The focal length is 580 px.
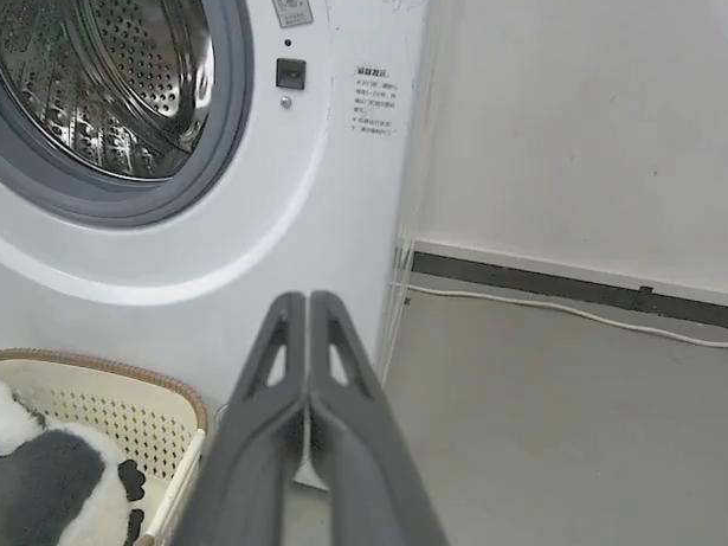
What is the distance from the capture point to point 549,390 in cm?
88.5

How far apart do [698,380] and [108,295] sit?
858 millimetres

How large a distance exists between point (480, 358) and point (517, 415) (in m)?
0.119

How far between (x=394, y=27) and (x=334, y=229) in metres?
0.158

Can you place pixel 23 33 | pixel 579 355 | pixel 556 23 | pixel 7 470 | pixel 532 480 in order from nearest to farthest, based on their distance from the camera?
pixel 7 470
pixel 23 33
pixel 532 480
pixel 556 23
pixel 579 355

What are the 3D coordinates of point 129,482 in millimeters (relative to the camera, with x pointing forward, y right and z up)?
(556, -236, -211)

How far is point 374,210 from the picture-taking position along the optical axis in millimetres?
456

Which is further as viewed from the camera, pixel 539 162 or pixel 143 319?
pixel 539 162

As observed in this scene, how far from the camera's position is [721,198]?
94.1cm

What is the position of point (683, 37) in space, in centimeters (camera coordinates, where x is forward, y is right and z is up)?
(83.8, 43.4, 32.3)

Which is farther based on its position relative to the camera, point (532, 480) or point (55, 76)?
point (532, 480)

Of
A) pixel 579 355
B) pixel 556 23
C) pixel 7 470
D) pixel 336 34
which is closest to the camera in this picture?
pixel 336 34

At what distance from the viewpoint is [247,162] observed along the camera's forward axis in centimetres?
47.7

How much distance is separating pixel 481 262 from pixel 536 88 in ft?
1.014

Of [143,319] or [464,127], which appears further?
[464,127]

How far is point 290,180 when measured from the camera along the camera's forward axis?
0.476 m

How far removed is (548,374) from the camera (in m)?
0.912

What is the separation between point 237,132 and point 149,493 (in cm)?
41.2

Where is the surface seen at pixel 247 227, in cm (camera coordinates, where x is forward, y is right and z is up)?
(50.7, -10.4, 4.1)

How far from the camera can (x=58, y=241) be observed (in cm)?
56.3

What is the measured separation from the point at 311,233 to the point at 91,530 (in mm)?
343

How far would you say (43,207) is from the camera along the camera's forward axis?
0.552m

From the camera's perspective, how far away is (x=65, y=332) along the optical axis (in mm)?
604
